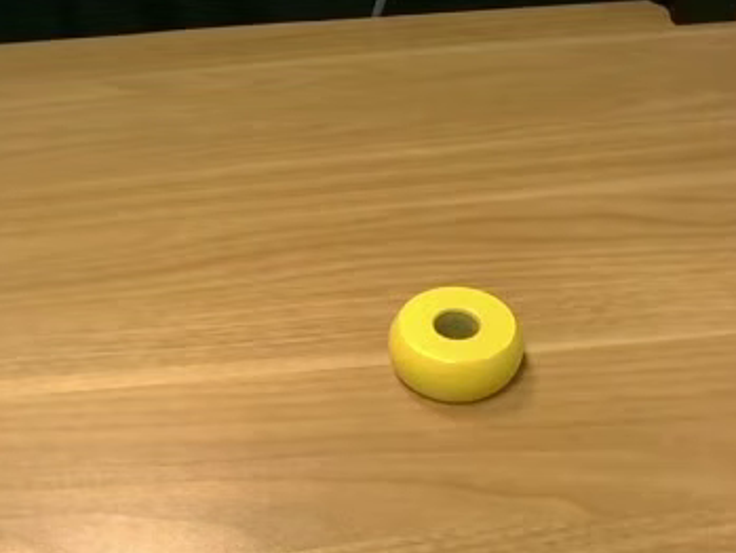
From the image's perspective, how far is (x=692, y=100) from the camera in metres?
0.48

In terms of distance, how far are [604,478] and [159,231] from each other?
22.8 centimetres

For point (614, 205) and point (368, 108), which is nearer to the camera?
point (614, 205)

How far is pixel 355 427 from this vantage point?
285 millimetres

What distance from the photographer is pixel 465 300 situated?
309 mm

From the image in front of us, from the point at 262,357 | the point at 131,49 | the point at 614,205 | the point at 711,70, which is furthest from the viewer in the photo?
the point at 131,49

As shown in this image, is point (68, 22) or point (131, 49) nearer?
point (131, 49)

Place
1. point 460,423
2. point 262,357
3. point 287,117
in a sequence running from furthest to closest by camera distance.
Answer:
point 287,117, point 262,357, point 460,423

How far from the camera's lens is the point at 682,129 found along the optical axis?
455mm

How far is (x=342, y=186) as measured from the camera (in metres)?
0.41

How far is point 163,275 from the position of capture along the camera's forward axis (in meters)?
0.36

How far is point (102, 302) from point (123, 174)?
0.11 meters

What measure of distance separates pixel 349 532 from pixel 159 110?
1.040 ft

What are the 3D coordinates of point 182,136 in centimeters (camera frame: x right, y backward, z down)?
(-10.3, -45.9, -7.7)

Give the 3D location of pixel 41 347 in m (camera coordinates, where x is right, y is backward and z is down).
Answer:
(-0.130, -0.321, 0.028)

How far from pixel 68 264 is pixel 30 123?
152mm

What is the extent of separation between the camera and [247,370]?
30.9 cm

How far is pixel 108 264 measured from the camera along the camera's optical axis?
0.36m

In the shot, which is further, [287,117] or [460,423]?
[287,117]

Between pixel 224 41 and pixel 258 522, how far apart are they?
1.302ft

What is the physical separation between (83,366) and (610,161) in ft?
0.90

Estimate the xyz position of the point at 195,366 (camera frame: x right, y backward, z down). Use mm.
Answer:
(-66, -311, 34)

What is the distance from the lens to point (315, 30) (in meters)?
0.58
